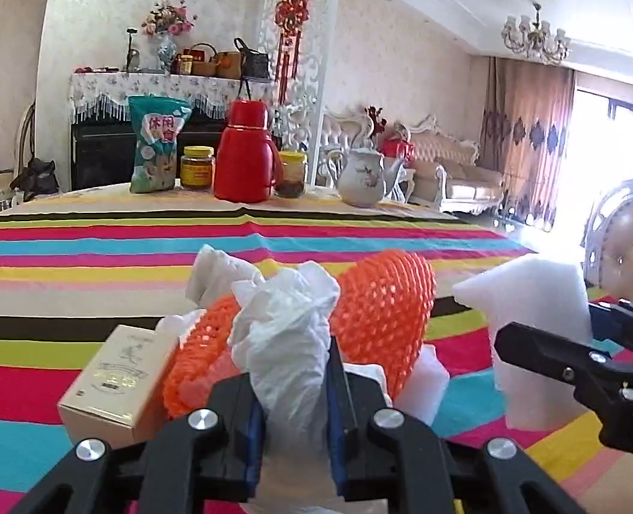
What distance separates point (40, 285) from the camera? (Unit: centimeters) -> roughly 36.1 cm
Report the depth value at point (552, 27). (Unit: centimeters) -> roughly 289.8 cm
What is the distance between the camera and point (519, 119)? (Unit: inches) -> roughly 172.3 in
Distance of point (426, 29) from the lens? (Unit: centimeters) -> roughly 400.2 cm
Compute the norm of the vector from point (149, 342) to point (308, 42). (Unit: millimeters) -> roughly 2649 mm
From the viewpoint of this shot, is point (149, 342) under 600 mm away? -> yes
